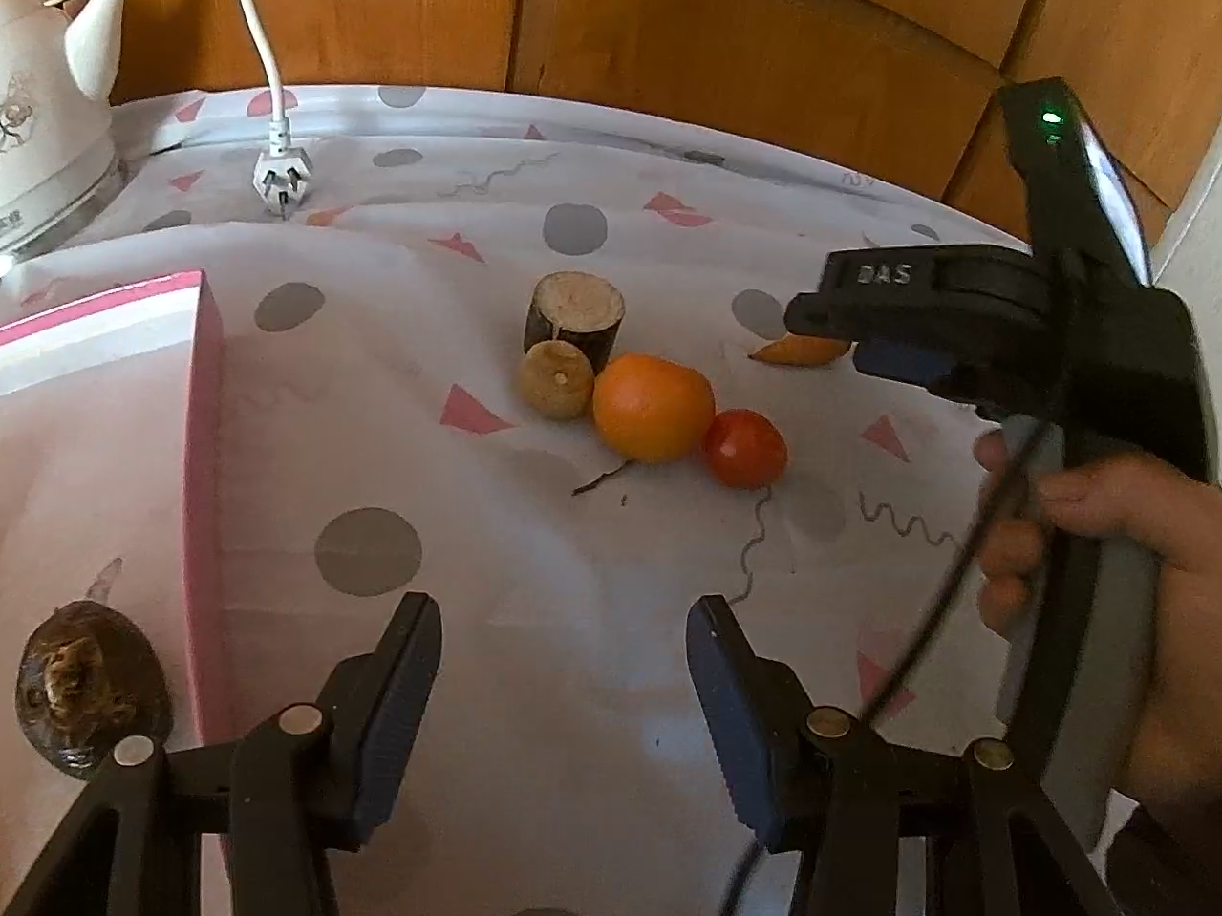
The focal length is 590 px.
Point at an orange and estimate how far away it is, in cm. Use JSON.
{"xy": [653, 408], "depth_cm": 18.3}
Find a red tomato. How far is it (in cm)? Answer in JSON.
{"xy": [744, 446], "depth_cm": 19.1}
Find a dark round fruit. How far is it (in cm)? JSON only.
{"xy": [91, 688], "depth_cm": 9.4}
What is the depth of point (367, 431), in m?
0.186
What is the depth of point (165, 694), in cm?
11.0
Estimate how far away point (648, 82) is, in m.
0.355
